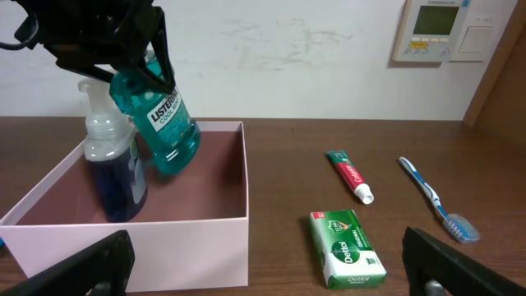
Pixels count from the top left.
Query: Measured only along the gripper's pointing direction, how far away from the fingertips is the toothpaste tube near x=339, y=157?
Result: 340 mm
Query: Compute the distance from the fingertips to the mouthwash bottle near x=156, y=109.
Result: 212 mm
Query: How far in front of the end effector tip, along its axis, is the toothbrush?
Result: 179 mm
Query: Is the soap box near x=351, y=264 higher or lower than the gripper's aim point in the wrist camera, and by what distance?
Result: 137 mm down
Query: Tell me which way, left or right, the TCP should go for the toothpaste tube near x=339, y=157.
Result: right
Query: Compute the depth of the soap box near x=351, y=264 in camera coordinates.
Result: 255 mm
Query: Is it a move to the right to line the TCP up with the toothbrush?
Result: yes
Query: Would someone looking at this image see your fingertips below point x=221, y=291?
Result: no
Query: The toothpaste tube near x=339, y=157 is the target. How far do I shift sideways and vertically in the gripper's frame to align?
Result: 133 mm right, 136 mm down
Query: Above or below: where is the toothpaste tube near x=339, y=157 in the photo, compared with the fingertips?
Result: above
